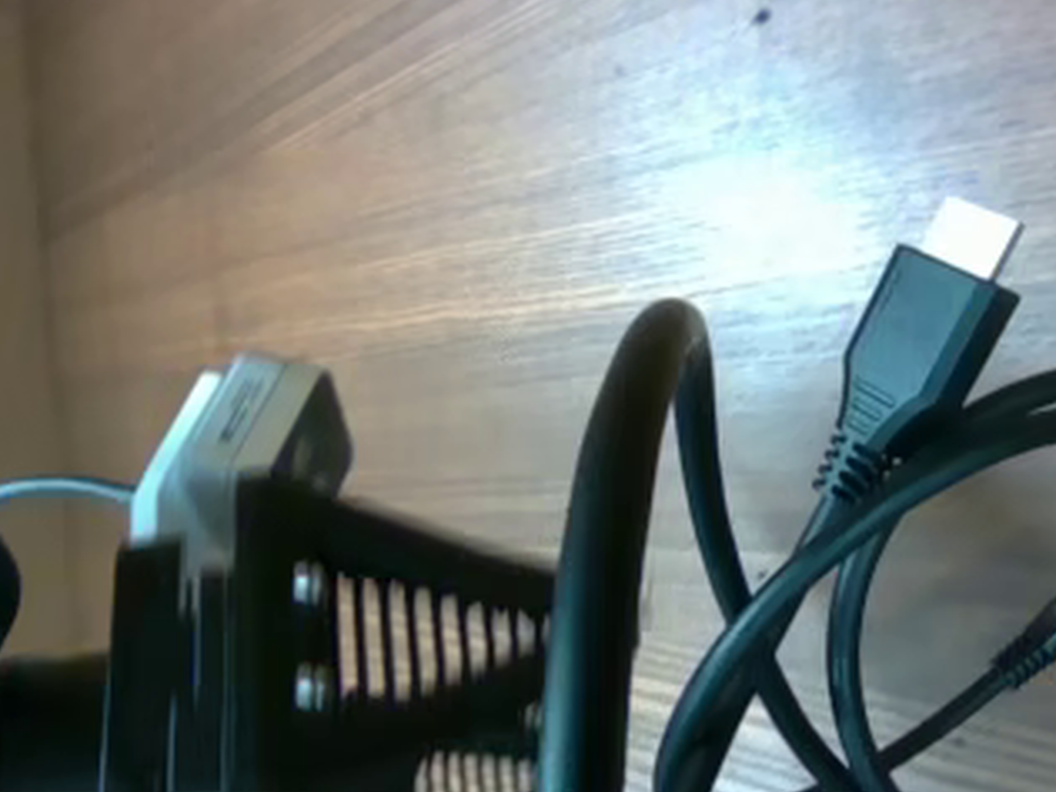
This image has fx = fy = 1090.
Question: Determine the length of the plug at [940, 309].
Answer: 5.0 centimetres

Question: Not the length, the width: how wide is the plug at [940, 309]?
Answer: 2.0 centimetres

